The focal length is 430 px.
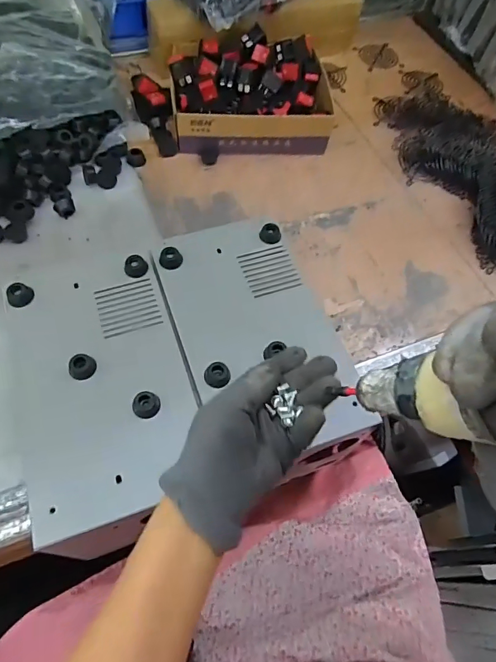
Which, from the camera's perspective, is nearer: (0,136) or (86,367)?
(86,367)

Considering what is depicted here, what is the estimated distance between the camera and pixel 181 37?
600 mm

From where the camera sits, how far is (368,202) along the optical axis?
1.847 ft

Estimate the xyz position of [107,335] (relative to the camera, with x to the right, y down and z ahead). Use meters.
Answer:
(-0.139, 0.005, 0.429)

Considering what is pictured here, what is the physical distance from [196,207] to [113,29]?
1.129 feet

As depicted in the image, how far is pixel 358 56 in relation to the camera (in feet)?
2.322

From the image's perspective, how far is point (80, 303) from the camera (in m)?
0.446

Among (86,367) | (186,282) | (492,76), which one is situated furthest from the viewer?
(492,76)

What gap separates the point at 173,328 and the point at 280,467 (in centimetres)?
18.9

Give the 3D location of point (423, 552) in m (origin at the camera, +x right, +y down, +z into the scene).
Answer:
(0.209, 0.264, 0.516)

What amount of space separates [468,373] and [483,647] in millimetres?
677

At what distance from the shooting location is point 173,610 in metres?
0.263

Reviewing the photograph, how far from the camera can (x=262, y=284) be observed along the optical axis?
1.559 feet

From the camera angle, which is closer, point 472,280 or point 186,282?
point 186,282

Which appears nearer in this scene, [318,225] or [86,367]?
[86,367]

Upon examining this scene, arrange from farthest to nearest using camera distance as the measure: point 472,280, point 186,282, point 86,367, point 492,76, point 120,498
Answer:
point 492,76 > point 472,280 > point 186,282 > point 86,367 > point 120,498

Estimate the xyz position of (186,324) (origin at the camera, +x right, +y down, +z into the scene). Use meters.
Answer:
(-0.063, -0.007, 0.442)

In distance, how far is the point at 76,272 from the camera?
472 mm

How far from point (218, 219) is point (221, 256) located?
74 mm

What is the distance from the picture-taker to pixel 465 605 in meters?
0.640

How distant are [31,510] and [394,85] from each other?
0.740 m

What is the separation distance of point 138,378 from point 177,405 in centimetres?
4.6

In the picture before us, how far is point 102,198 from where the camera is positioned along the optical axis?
532 mm
